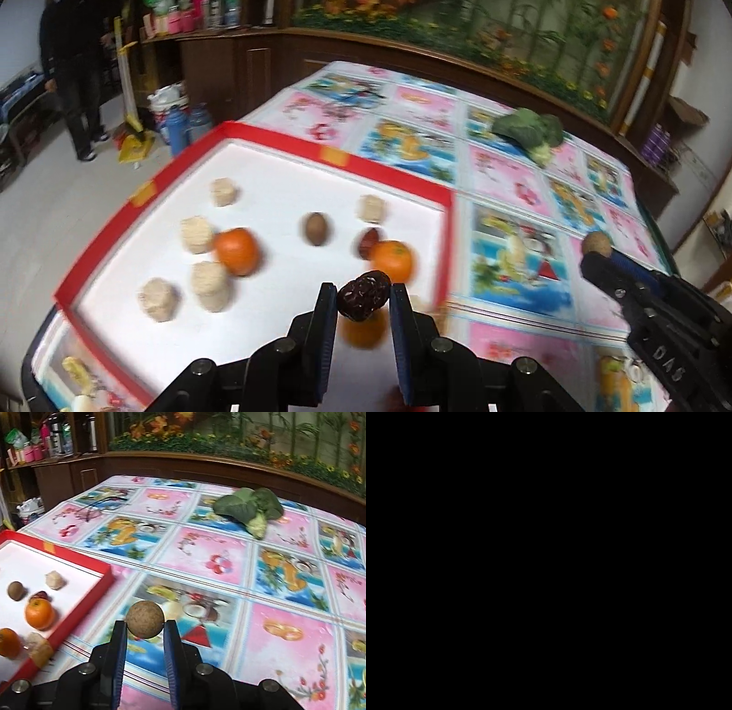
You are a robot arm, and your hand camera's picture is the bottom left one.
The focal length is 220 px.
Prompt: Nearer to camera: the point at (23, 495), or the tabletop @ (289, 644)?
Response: The tabletop @ (289, 644)

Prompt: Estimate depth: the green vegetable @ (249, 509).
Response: 38.1 centimeters

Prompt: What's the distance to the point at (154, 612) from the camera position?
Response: 11.5 centimeters

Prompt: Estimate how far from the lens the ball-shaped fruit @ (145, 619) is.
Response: 11.1 centimeters

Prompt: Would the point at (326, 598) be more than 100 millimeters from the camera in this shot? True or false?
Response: True

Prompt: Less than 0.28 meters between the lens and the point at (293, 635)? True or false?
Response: True

